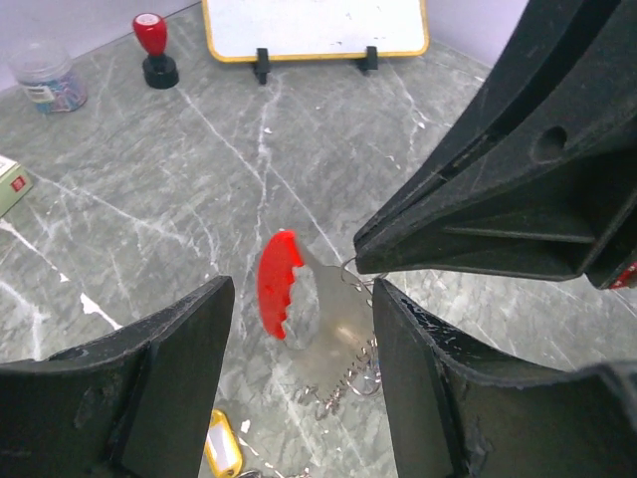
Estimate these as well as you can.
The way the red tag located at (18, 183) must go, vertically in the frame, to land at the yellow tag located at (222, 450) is down.
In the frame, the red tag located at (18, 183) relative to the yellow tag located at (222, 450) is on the left.
